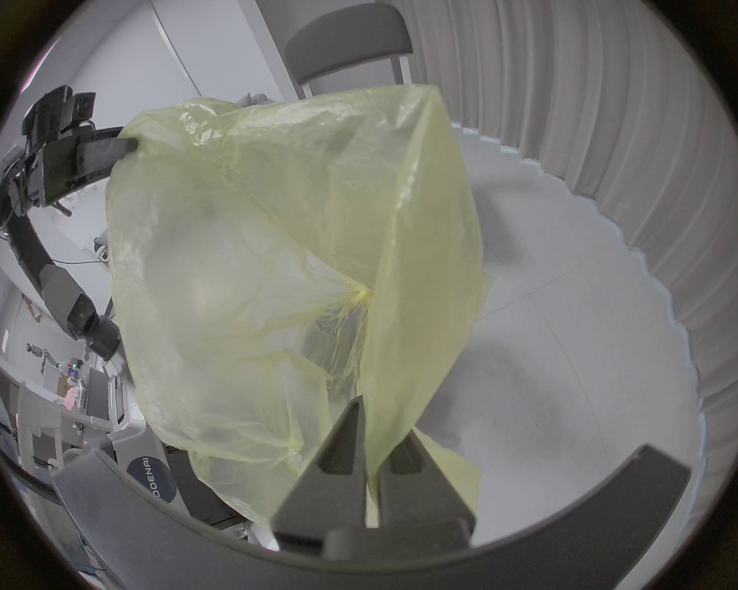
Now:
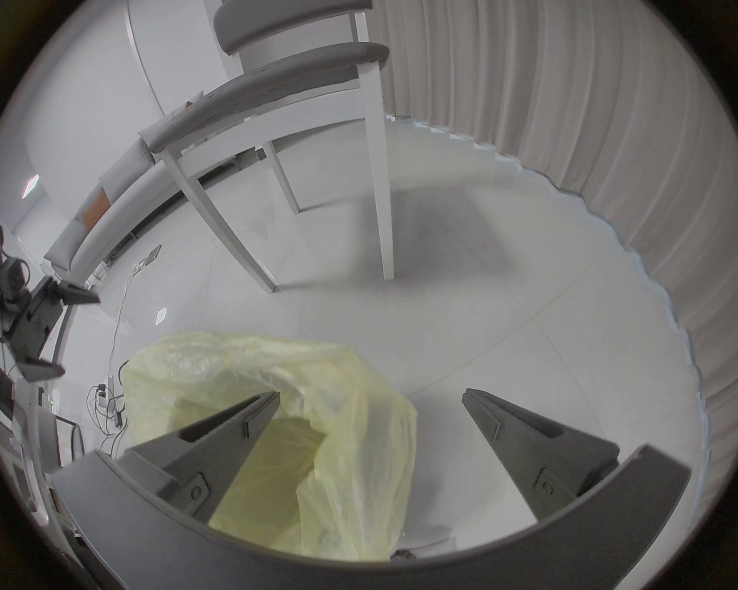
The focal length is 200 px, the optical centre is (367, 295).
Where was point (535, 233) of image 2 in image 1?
[542, 231]
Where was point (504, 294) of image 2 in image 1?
[508, 277]
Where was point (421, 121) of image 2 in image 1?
[454, 123]
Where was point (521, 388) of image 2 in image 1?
[515, 340]
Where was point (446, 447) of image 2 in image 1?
[460, 373]
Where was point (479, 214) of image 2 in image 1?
[497, 215]
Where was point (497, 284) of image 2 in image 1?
[504, 270]
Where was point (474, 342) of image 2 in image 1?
[483, 307]
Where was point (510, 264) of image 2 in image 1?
[516, 256]
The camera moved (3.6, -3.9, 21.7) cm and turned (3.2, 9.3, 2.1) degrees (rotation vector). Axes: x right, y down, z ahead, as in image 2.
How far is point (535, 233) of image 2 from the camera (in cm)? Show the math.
In image 1: (542, 231)
Lens distortion: too large to triangulate
Depth ≈ 49.8 cm
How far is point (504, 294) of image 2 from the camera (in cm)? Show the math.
In image 1: (508, 277)
Lens distortion: too large to triangulate
Depth ≈ 41.4 cm
